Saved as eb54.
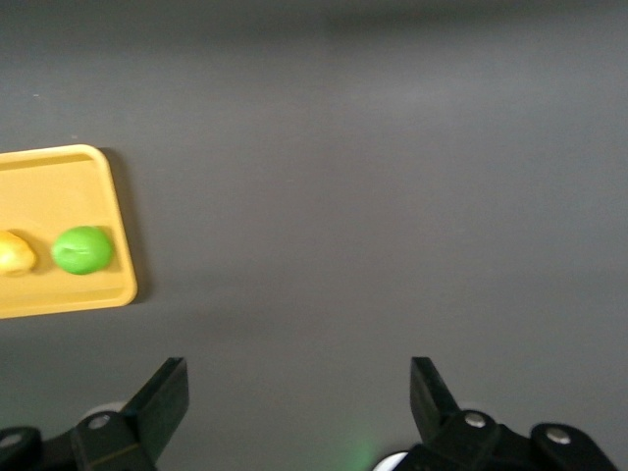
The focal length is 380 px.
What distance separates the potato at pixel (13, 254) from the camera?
576 millimeters
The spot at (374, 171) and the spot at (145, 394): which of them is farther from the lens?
the spot at (374, 171)
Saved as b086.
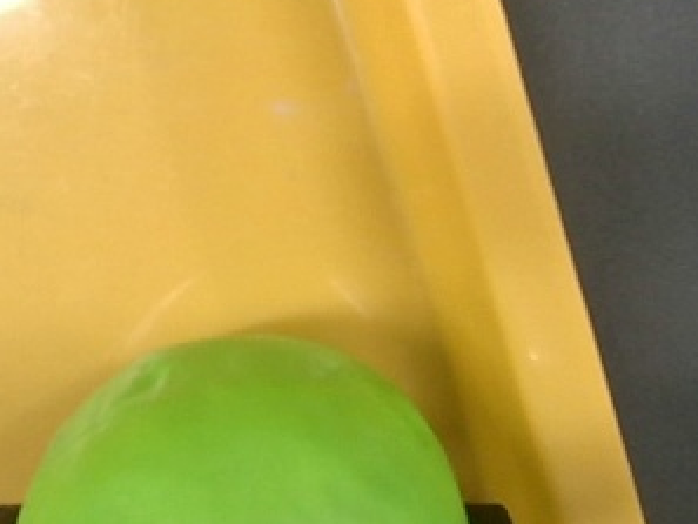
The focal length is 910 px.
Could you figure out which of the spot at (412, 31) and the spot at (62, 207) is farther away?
the spot at (62, 207)
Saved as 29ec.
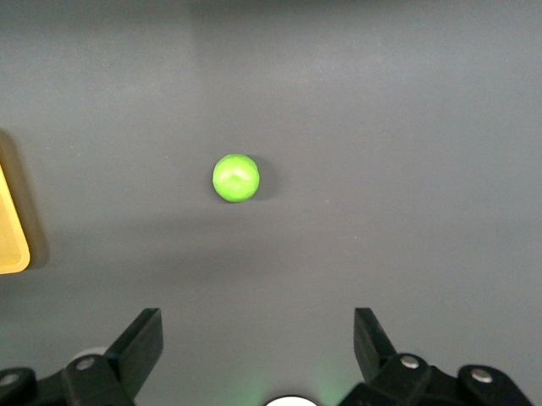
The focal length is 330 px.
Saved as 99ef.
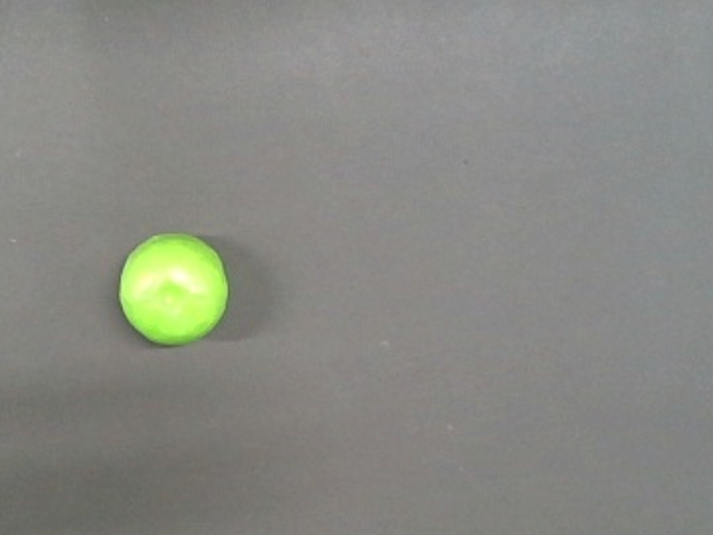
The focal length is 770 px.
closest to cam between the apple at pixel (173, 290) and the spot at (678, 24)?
the apple at pixel (173, 290)
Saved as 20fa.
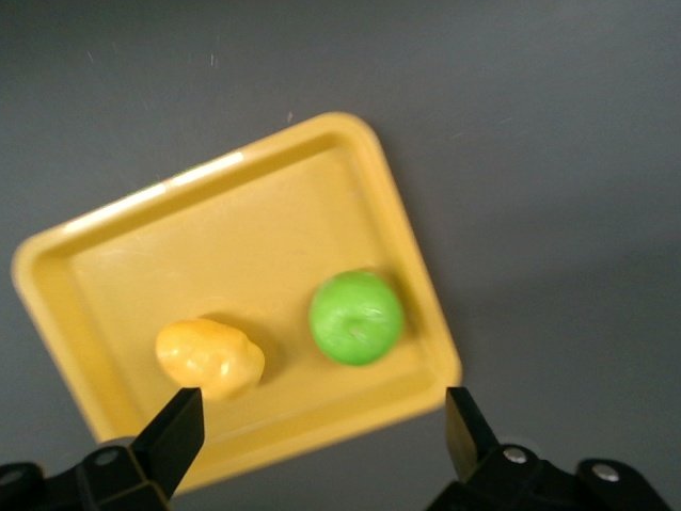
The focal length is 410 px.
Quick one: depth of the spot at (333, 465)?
401 millimeters
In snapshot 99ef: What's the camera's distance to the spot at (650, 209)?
606 millimeters
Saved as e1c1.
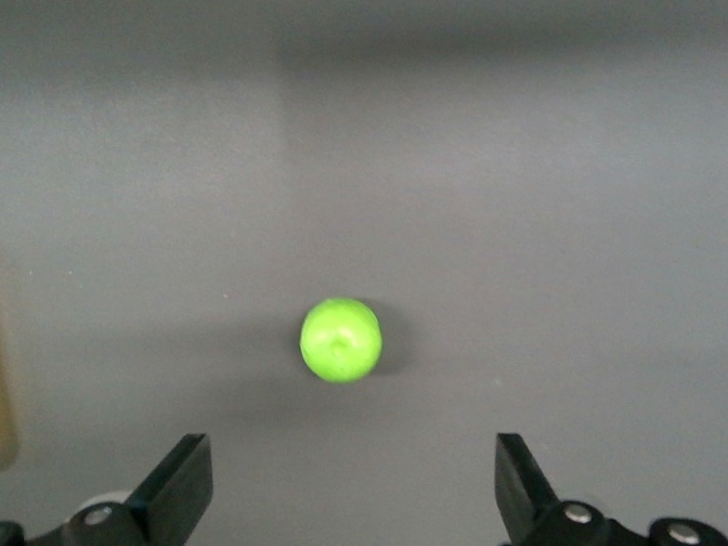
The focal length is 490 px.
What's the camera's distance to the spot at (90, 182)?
488 millimeters
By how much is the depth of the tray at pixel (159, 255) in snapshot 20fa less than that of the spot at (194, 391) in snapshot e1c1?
150 millimeters
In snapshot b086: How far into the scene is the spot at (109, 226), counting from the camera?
170 millimeters
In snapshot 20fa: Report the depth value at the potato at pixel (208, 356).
322 millimeters
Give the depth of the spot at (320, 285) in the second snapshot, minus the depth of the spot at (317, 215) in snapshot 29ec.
-420 millimeters
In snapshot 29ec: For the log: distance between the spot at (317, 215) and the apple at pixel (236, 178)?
172 millimeters
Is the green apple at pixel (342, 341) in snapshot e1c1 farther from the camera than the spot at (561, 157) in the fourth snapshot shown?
no
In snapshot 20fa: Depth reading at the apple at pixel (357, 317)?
304 millimeters
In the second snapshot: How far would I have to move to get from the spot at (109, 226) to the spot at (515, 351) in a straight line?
78 millimeters
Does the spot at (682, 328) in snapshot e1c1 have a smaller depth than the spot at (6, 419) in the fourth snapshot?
yes
